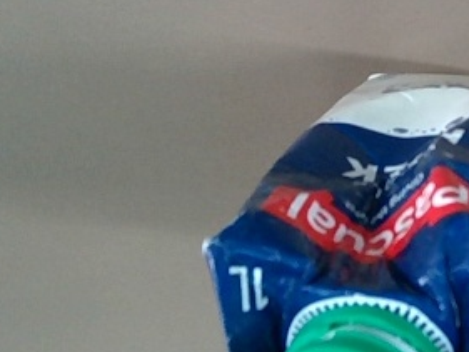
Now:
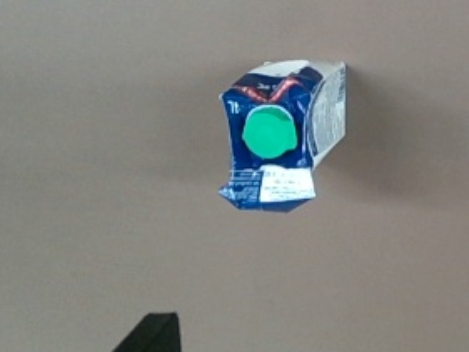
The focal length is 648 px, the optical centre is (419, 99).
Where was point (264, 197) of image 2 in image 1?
out of view
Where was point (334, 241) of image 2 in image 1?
out of view
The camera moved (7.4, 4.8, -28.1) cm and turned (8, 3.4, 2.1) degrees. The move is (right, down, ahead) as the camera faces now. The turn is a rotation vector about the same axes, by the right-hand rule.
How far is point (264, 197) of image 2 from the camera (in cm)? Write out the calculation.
In image 1: out of view, so can't triangulate
Depth by eye ≈ 41.0 cm
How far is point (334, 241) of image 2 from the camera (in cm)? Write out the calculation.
In image 1: out of view, so can't triangulate
Depth by eye ≈ 62.4 cm
